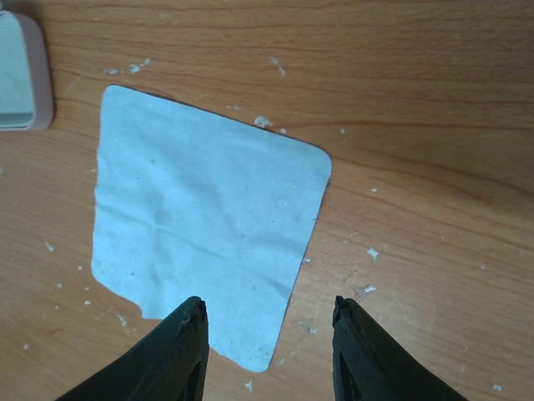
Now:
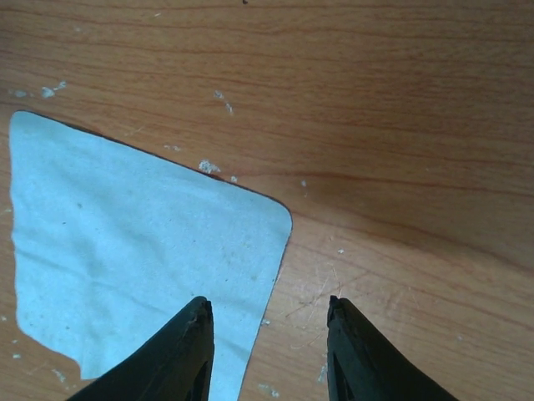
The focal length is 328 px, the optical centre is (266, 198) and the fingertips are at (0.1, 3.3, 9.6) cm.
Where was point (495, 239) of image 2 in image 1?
[511, 172]
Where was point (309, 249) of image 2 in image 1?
[346, 189]
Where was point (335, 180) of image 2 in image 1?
[369, 126]
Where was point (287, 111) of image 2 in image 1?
[329, 70]
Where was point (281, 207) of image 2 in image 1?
[323, 153]
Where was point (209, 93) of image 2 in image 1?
[265, 59]
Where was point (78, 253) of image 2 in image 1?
[147, 204]
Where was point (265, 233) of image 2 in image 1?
[308, 177]
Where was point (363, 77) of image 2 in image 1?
[393, 37]
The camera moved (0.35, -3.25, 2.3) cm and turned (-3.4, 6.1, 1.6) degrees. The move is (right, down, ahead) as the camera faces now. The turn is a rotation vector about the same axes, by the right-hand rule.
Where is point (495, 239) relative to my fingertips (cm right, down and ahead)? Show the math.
Same point in image 1: (511, 172)
Lens distortion: small
With the camera's turn undone = (511, 172) rotated by (3.4, -6.1, -1.6) degrees = (461, 149)
Shift in y = 149 - 239 = -90 px
Pixels from centre = 149 - 198 = -49 px
Depth = (focal length * move down - pixels from centre * move ahead) / shift = (328 * (-3.25) - (-49) * 2.3) / (-90) = (-1066 - (-112.7)) / (-90) = -953.3 / (-90) = 10.6 cm
Right of the camera = (x - centre x) * depth / focal length = (495 - 266) * 10.6 / 328 = 7.4 cm
Down from the camera = (y - centre y) * depth / focal length = (239 - 198) * 10.6 / 328 = 1.3 cm
From the fingertips = (right, down, depth) - fingertips = (7.4, 1.3, 10.6) - (0.1, 3.3, 9.6) = (7.3, -2.0, 1.0) cm
Would closing now pinch that exact spot? no
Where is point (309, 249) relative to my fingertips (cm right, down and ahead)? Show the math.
Same point in image 1: (346, 189)
Lens distortion: small
With the camera's turn undone = (346, 189) rotated by (3.4, -6.1, -1.6) degrees = (309, 168)
Shift in y = 168 - 249 = -81 px
Pixels from centre = 168 - 198 = -30 px
Depth = (focal length * move down - pixels from centre * move ahead) / shift = (328 * (-3.25) - (-30) * 2.3) / (-81) = (-1066 - (-69)) / (-81) = -997 / (-81) = 12.3 cm
Right of the camera = (x - centre x) * depth / focal length = (309 - 266) * 12.3 / 328 = 1.6 cm
Down from the camera = (y - centre y) * depth / focal length = (249 - 198) * 12.3 / 328 = 1.9 cm
From the fingertips = (right, down, depth) - fingertips = (1.6, 1.9, 12.3) - (0.1, 3.3, 9.6) = (1.5, -1.4, 2.7) cm
Would closing now pinch that exact spot? no
